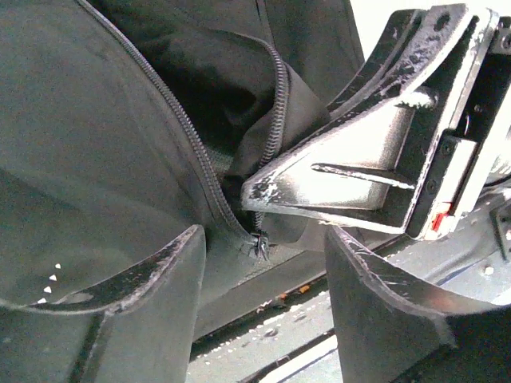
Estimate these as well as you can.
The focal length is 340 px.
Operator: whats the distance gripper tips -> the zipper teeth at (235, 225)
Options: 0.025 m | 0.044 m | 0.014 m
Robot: 0.014 m
